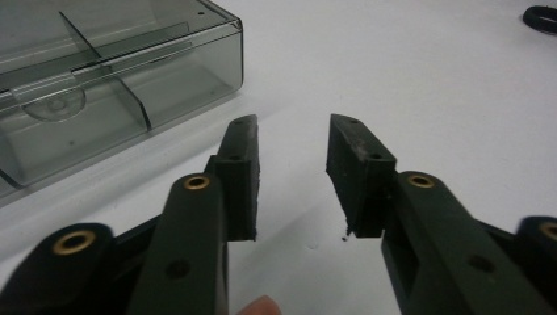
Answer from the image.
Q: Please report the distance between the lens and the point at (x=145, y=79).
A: Roughly 13.1 centimeters.
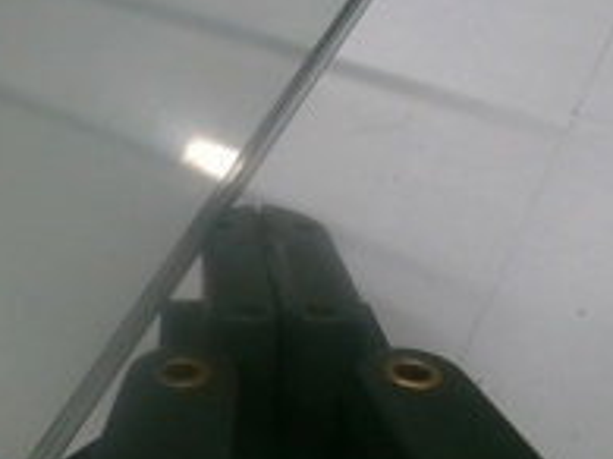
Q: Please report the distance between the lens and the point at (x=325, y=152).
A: Roughly 15.9 centimeters.
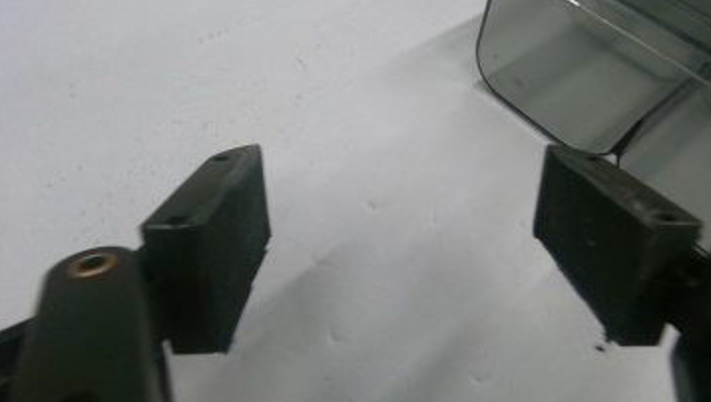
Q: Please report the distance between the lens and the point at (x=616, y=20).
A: Roughly 10.9 centimeters.
